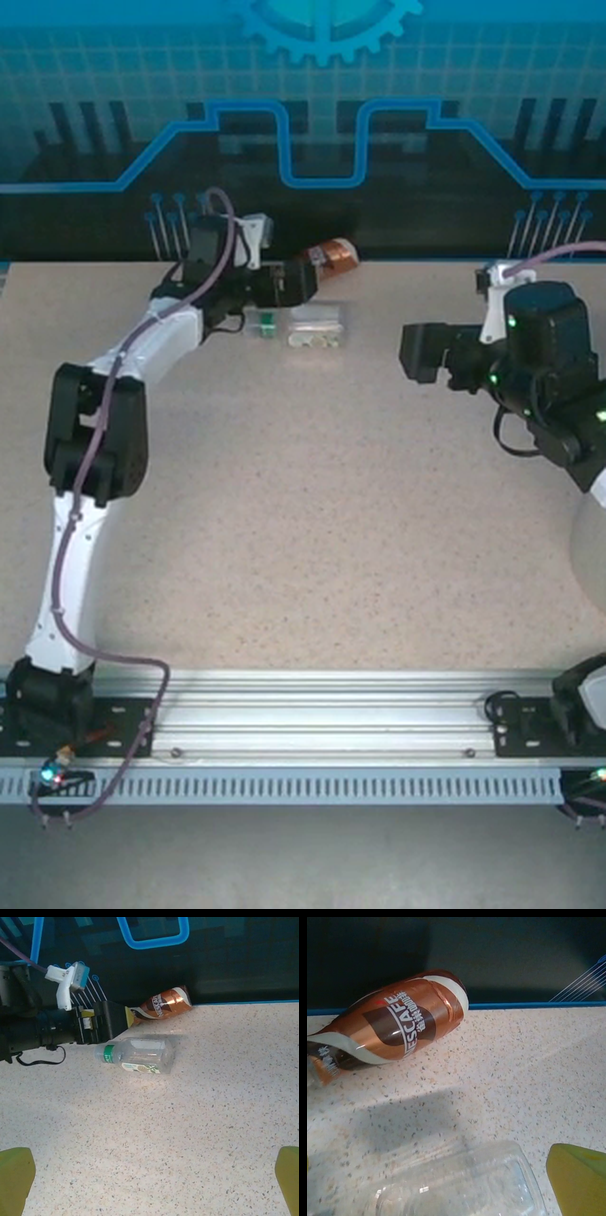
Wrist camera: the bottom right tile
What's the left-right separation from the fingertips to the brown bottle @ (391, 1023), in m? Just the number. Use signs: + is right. -0.025
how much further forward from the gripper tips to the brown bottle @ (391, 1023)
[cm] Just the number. 9.5
